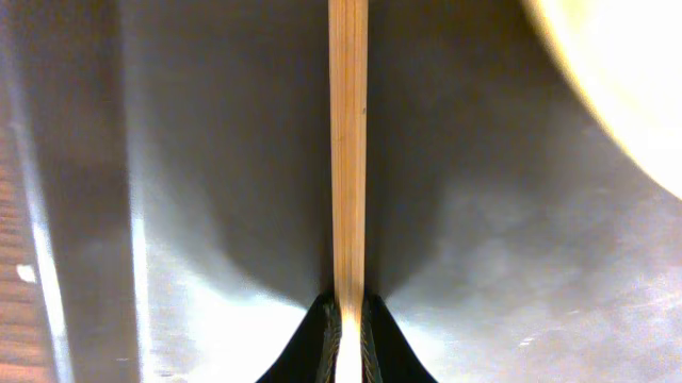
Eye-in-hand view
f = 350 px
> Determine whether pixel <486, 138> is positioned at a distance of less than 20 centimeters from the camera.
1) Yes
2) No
1
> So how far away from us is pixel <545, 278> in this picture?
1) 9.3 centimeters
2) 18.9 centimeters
1
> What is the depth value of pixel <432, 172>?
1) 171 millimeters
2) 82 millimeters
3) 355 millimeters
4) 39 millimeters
2
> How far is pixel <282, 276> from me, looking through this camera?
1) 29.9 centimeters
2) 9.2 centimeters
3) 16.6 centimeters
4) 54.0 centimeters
2
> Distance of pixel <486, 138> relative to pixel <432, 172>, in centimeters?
1.4 centimeters.
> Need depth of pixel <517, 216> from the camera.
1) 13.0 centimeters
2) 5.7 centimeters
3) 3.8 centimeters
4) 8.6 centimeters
4
